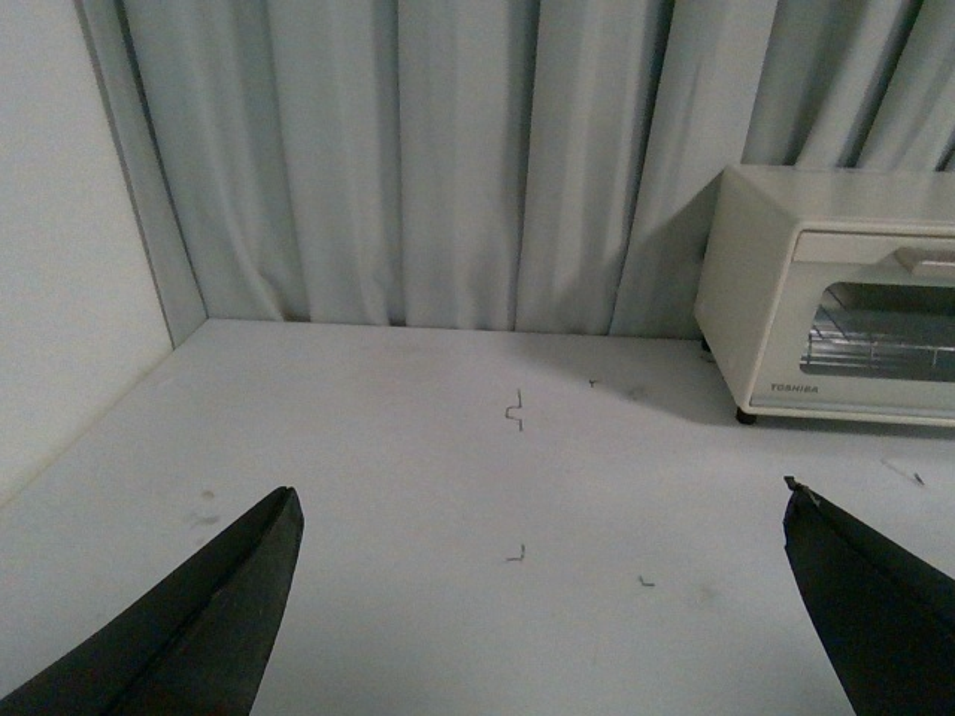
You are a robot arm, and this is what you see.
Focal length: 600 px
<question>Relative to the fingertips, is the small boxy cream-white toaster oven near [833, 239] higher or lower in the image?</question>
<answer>higher</answer>
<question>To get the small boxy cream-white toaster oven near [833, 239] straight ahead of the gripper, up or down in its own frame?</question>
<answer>down</answer>
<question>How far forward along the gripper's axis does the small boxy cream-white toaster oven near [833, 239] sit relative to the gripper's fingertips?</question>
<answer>~34.5 cm</answer>
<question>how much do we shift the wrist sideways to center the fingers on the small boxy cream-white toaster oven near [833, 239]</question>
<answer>25.4 cm right</answer>
